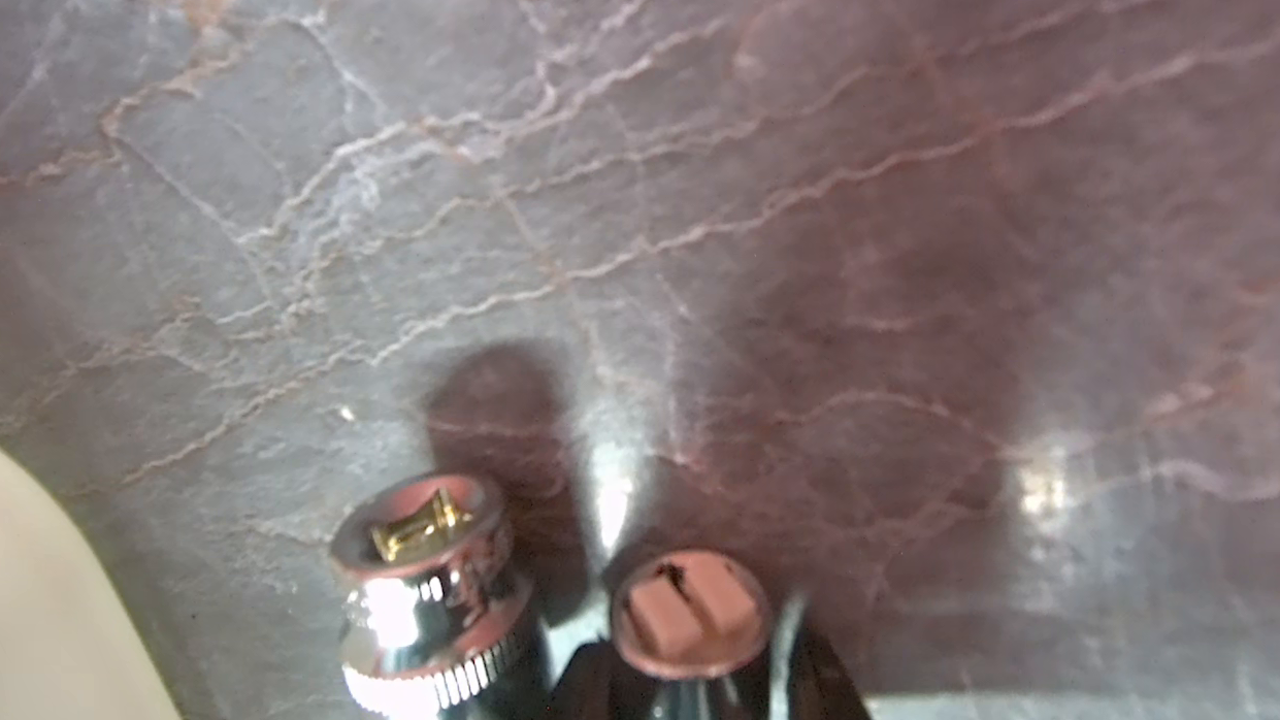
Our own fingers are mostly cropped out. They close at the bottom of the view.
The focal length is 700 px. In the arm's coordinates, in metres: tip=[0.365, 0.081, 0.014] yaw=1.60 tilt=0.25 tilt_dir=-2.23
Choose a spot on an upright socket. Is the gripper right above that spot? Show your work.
Upright socket: at (694, 712)
Where the gripper would land: (696, 690)
Offset right in the picture ≈ 0.002 m
Offset up in the picture ≈ 0.011 m (measured in the arm's xy plane; from this camera angle, the point appears below the landing spot)
Picture right, in the arm's axes = (cos(yaw), sin(yaw)) = (cos(1.60), sin(1.60)) = (-0.029, 1.000)
Picture up, in the arm's axes = (-sin(yaw), cos(yaw)) = (-1.000, -0.029)
Move = offset right × picture right + offset up × picture up = 0.002 × (-0.029, 1.000) + 0.011 × (-1.000, -0.029) = (-0.011, 0.002) m
New position = tip + move = (0.365, 0.081) + (-0.011, 0.002) = (0.354, 0.083) m
Length of the move = √((-0.011)² + 0.002²) = 0.011 m
Lined up (within 0.02 m)? 0.011 < 0.02, so yes
